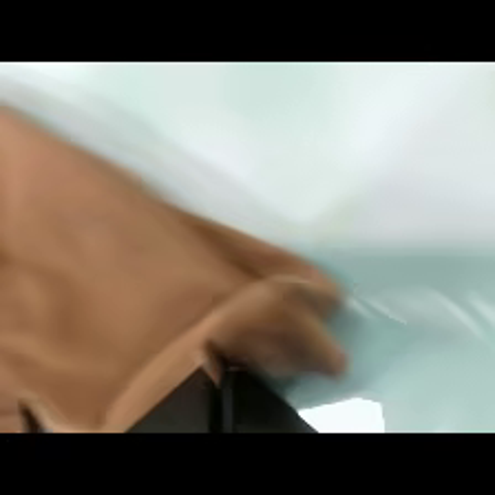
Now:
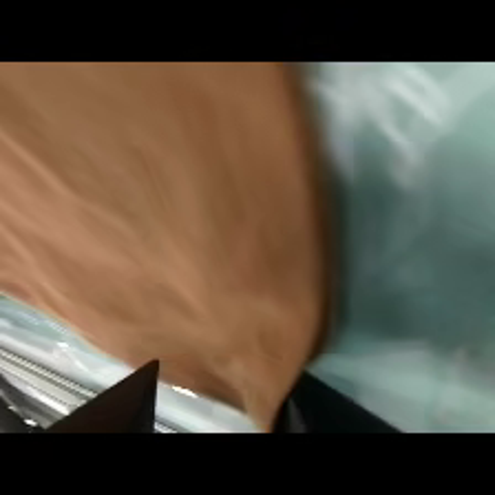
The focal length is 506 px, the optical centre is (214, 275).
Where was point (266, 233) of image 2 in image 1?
out of view
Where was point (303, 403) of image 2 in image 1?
on the gripper
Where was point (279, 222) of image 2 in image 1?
out of view
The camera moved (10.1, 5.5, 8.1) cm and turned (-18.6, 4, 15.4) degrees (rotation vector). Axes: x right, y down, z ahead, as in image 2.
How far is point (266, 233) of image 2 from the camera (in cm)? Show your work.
Match in image 1: out of view, so can't triangulate
Estimated depth ≈ 13.5 cm
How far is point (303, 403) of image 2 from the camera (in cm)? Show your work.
Match in image 1: it moves with the camera, so can't triangulate
Estimated depth ≈ 16.1 cm
